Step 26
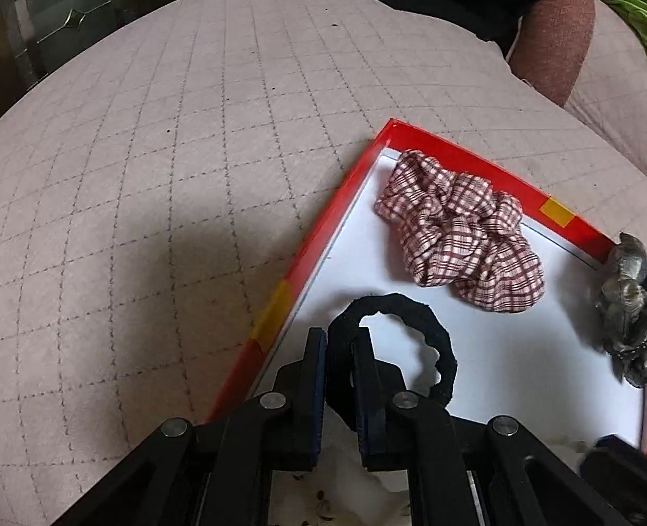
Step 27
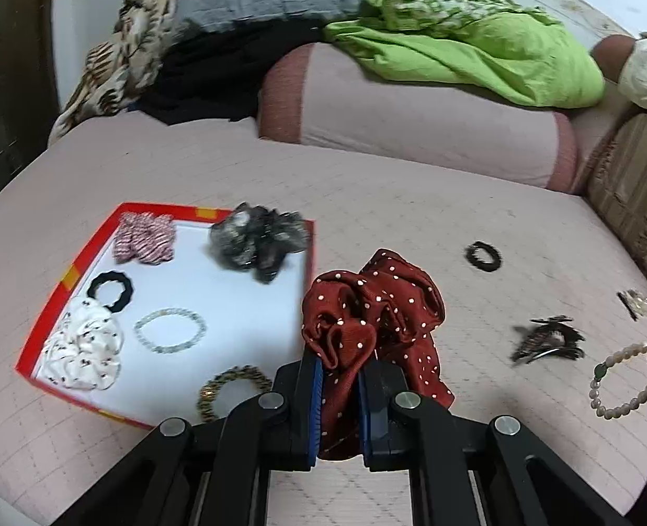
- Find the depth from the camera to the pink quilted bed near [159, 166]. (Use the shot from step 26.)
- 6.9 in, roughly.
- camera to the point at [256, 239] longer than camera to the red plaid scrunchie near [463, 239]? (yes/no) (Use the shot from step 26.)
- yes
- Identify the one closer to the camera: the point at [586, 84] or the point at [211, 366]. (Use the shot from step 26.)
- The point at [211, 366] is the nearer one.
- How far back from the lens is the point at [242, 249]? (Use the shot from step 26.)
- Its depth is about 6.1 in.
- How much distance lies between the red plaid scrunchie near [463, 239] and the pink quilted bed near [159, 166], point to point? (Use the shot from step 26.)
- I get 7.0 in.
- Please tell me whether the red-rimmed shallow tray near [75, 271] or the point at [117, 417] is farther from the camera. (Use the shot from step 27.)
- The red-rimmed shallow tray near [75, 271] is the more distant one.
